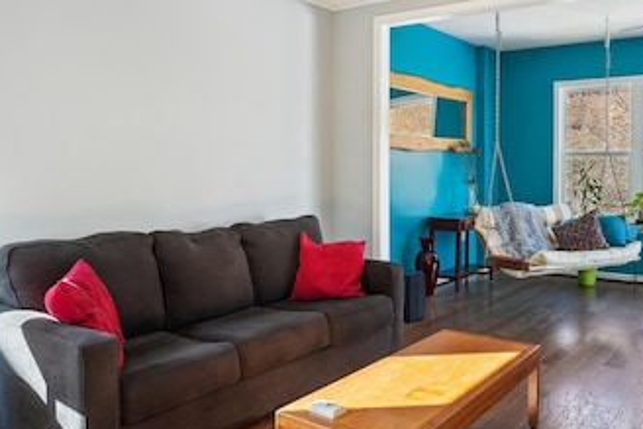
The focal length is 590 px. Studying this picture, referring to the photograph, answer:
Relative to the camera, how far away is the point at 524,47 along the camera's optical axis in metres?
6.63

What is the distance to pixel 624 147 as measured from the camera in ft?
20.0

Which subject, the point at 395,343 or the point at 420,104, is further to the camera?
the point at 420,104

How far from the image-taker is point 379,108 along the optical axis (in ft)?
14.8

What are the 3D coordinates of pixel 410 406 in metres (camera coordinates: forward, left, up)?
(2.16, -0.33, -0.69)

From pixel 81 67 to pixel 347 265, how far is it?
1838 mm

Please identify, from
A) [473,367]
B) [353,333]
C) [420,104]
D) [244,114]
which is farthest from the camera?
[420,104]

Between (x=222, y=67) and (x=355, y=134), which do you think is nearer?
(x=222, y=67)

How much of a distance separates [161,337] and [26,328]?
0.62 m

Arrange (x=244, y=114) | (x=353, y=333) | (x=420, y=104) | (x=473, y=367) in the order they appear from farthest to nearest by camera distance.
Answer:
1. (x=420, y=104)
2. (x=244, y=114)
3. (x=353, y=333)
4. (x=473, y=367)

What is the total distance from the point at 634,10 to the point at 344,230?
3314mm

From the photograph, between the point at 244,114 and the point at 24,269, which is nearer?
the point at 24,269

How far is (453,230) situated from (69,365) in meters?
4.00

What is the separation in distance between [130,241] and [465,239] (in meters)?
4.12

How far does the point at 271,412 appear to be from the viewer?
3125 millimetres

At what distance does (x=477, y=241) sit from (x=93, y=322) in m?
4.85

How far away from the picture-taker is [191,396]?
8.71 ft

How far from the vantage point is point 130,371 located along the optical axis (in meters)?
2.53

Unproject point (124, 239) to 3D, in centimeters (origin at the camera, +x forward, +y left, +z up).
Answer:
(324, 97, -12)

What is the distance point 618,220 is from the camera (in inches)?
218

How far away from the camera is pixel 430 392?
2.27 meters

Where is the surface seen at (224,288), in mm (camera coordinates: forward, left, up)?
(3440, 506, -399)

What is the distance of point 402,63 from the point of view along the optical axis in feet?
18.1
